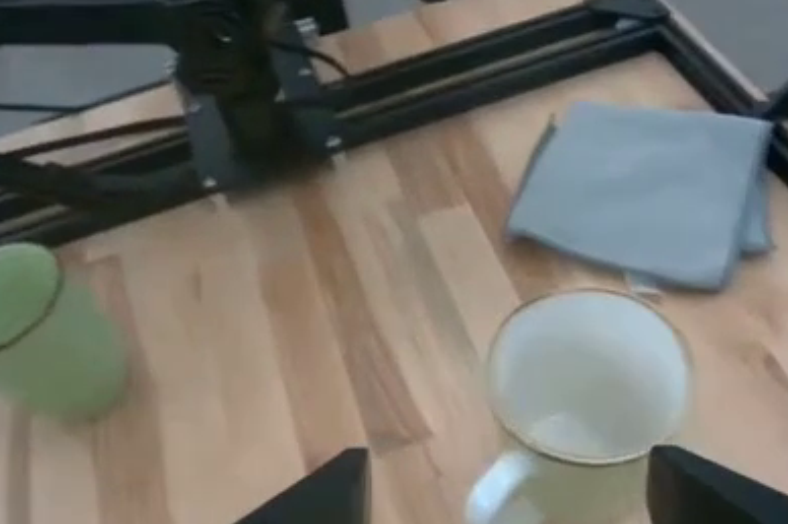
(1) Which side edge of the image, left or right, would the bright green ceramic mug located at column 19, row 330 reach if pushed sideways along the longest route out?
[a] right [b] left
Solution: a
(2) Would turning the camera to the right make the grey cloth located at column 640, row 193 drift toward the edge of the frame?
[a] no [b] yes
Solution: a
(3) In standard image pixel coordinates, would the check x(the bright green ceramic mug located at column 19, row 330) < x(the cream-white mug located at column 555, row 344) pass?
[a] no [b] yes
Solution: b
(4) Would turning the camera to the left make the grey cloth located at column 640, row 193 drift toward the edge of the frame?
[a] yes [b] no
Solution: a
